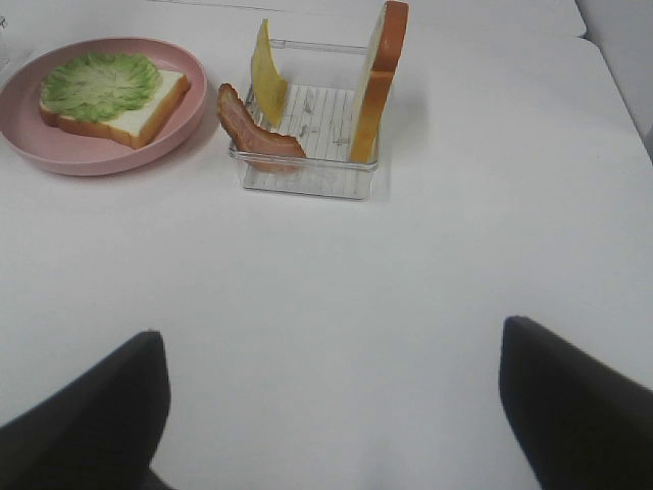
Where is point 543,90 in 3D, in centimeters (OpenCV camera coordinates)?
(25.2, -15.9, 59.8)

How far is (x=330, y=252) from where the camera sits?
0.44 metres

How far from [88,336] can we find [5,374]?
2.23 inches

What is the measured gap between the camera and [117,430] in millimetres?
94

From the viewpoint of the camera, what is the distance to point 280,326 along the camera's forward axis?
391 mm

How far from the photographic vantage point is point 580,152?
0.53m

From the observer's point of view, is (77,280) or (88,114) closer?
(77,280)

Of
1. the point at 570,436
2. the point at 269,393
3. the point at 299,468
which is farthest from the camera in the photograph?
the point at 269,393

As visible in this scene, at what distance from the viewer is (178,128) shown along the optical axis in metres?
0.49

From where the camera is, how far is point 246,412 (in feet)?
1.14

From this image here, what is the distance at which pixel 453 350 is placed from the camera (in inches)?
15.05

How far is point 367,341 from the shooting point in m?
0.39

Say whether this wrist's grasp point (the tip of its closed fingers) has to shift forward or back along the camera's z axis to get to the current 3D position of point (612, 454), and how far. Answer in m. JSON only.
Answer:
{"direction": "back", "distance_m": 0.041}

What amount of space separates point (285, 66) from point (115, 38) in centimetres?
19.5

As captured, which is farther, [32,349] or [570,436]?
[32,349]

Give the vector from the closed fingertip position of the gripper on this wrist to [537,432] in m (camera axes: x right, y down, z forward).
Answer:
(0.042, 0.010, -0.016)

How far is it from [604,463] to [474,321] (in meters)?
0.33

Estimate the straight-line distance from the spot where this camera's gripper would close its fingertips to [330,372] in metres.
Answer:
0.26

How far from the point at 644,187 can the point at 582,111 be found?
0.388 feet

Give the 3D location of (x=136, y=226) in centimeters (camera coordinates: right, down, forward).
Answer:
(-16.7, -0.1, 44.9)

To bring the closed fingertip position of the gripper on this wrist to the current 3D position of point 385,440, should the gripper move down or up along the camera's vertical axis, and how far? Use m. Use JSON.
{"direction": "down", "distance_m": 0.110}

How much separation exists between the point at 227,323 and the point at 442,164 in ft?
0.87

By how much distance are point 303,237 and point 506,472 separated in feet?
0.76

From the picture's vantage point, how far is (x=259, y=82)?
51.3 cm

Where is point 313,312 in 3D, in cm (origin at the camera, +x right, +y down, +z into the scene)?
(-1.0, 6.7, 39.9)

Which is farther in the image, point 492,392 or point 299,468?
point 492,392

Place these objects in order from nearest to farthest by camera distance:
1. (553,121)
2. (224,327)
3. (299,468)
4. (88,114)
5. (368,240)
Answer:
(299,468) < (224,327) < (368,240) < (88,114) < (553,121)
